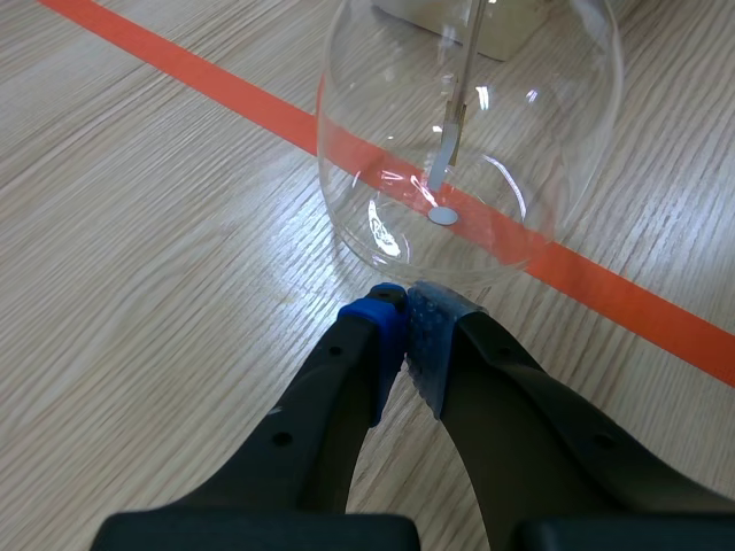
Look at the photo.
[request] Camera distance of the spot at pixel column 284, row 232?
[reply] Depth: 186 mm.
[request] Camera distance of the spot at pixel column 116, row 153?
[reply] Depth: 209 mm.
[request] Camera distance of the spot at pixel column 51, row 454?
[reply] Depth: 147 mm.
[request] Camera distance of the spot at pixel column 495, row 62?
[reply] Depth: 234 mm.
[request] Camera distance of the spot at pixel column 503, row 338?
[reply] Depth: 114 mm.
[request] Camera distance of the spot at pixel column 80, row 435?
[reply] Depth: 149 mm.
